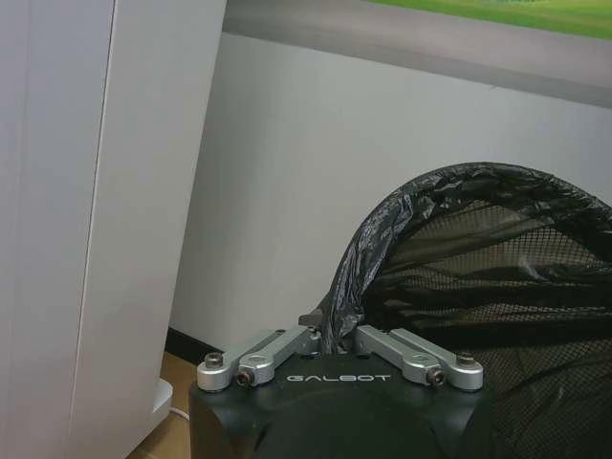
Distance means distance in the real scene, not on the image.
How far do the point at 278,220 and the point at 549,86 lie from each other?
0.486 meters

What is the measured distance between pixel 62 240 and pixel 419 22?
57.8 cm

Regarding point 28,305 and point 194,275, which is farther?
point 194,275

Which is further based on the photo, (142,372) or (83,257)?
(142,372)

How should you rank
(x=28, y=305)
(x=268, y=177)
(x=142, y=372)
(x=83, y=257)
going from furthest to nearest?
(x=268, y=177)
(x=142, y=372)
(x=83, y=257)
(x=28, y=305)

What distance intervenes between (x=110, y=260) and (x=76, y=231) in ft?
0.197

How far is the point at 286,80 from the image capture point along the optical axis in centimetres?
66.8

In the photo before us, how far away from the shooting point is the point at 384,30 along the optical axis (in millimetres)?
605

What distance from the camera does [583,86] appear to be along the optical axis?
53.6cm

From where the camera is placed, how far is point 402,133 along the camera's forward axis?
24.61 inches

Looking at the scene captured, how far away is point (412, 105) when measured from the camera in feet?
2.009

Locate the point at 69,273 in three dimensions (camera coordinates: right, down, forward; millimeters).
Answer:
(-214, 35, 334)

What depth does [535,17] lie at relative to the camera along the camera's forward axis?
539 millimetres

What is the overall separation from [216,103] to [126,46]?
16.15 inches

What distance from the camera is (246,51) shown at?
68.0 centimetres

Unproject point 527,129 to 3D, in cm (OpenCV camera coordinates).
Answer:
(33.2, -16.1, 56.7)

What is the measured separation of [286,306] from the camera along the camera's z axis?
75.2 centimetres

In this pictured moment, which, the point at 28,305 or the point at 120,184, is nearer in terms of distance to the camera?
the point at 28,305

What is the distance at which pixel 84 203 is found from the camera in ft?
1.068

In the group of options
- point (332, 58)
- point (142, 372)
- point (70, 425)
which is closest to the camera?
point (70, 425)

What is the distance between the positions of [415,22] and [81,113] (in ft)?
1.688

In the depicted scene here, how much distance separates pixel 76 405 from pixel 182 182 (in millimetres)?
271

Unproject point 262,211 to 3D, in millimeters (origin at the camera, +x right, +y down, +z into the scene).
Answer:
(-89, -45, 730)
